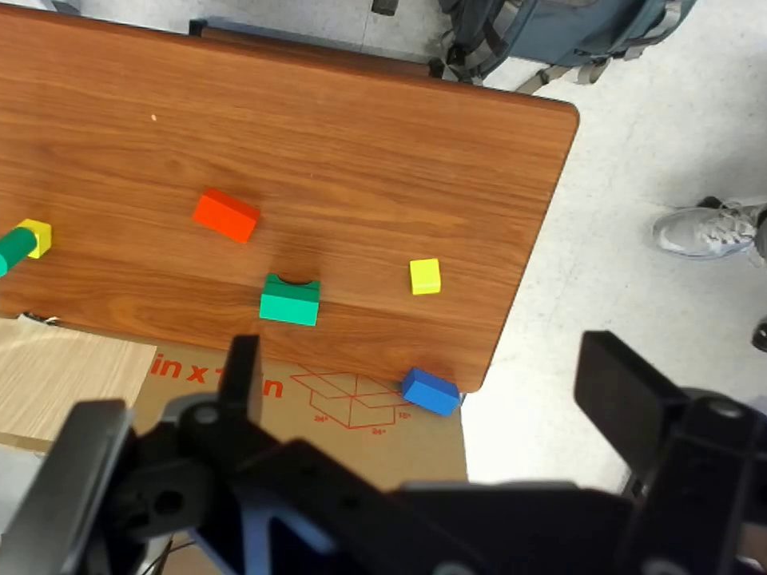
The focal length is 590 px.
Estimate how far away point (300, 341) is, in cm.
69.2
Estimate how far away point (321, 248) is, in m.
0.636
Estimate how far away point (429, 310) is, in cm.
65.5
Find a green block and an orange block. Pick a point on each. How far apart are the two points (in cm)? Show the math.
Green block: pixel (289, 302), depth: about 59.9 cm
Orange block: pixel (225, 214), depth: about 59.7 cm
Offset across the image: about 11.1 cm
Depth offset = 59.9 - 59.7 = 0.2 cm
Straight-line distance = sqrt(offset across the image^2 + depth offset^2) = sqrt(11.1^2 + 0.2^2) = 11.1 cm
